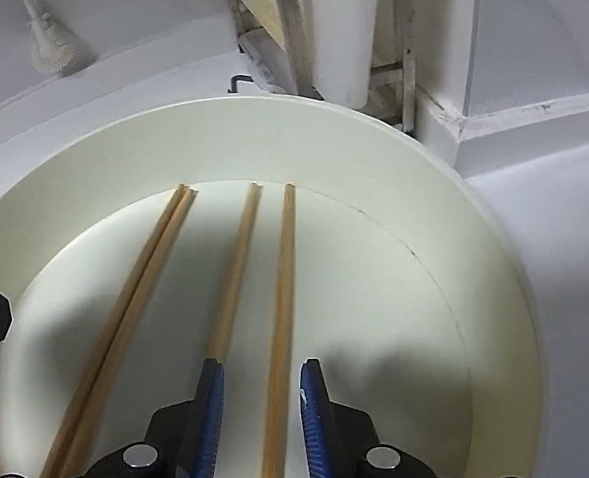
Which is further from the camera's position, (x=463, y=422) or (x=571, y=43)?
(x=571, y=43)

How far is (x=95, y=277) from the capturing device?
0.23m

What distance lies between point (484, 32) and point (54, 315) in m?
0.30

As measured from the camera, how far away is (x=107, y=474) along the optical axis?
2.55 inches

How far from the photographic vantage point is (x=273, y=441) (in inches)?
6.61

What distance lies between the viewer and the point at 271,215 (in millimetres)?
243

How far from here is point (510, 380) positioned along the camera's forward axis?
13.6cm

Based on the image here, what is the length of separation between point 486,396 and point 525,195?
0.531 feet

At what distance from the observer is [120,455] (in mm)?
71

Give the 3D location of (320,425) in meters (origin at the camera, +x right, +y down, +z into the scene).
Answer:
(0.006, 0.042, 0.091)

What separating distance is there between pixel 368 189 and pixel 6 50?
0.40 m

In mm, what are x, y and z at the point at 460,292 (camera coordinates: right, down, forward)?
(75, 23, 183)

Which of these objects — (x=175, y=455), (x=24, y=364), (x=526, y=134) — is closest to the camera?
(x=175, y=455)

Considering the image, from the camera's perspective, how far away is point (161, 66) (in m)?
0.42

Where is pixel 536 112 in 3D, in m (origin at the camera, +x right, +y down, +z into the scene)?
(0.167, -0.090, 0.256)

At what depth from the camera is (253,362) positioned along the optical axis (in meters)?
0.19

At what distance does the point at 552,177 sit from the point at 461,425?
200mm

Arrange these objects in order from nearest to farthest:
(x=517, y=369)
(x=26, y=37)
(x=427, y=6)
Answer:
(x=517, y=369) → (x=427, y=6) → (x=26, y=37)

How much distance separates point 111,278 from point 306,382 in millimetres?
162

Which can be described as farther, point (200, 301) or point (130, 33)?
point (130, 33)

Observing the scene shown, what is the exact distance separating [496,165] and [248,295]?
0.19m

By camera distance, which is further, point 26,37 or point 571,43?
point 26,37

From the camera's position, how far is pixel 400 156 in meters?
0.19
